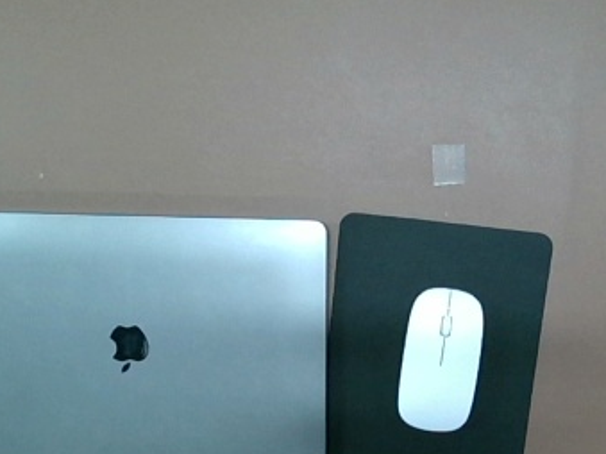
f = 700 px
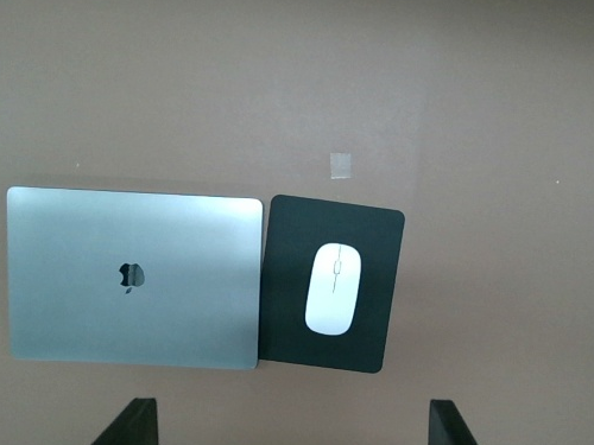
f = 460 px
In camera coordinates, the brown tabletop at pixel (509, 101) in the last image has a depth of 538 millimetres.
